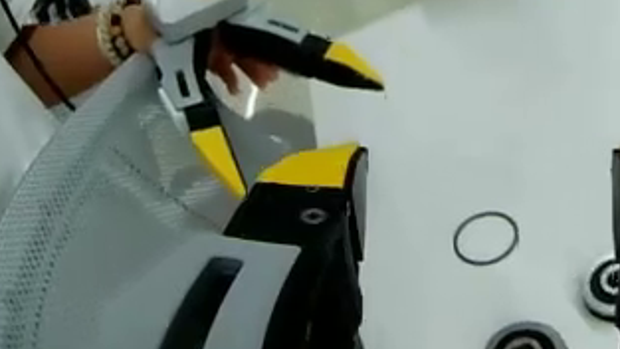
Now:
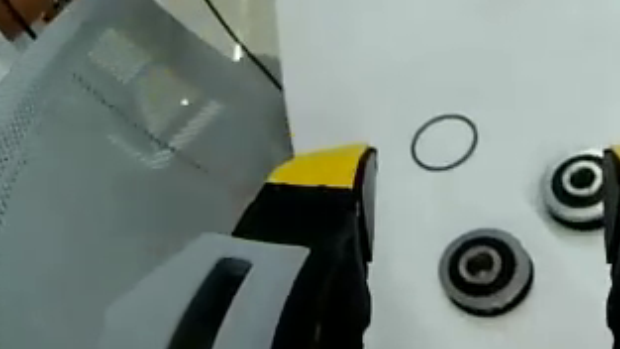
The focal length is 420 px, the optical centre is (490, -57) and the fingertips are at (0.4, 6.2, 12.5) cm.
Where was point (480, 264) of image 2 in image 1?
out of view
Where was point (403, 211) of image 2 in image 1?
[445, 300]
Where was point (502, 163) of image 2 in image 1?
[541, 260]
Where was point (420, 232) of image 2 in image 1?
[464, 322]
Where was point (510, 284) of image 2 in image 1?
out of view
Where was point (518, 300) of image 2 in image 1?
out of view
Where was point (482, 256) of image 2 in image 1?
[525, 346]
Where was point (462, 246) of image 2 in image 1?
[506, 337]
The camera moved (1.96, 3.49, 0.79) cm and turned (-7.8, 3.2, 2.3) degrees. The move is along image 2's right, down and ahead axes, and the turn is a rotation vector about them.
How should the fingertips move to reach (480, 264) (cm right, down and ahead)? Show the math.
Match in image 1: out of view, so can't triangulate
Depth by eye ≈ 14.4 cm
Right of the camera ≈ -0.5 cm
Down from the camera ≈ 14.0 cm
Offset = (right, down, depth) - fingertips = (-0.5, 14.0, 14.4) - (0.4, 6.2, 12.5) = (-0.9, 7.8, 1.9) cm
Is that point where the fingertips would close? no
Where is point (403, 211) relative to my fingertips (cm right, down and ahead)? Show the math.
Match in image 1: (445, 300)
Lens distortion: too large to triangulate
Depth by eye ≈ 19.7 cm
Right of the camera ≈ -4.9 cm
Down from the camera ≈ 14.9 cm
Offset = (right, down, depth) - fingertips = (-4.9, 14.9, 19.7) - (0.4, 6.2, 12.5) = (-5.3, 8.7, 7.2) cm
Is that point where the fingertips would close? no
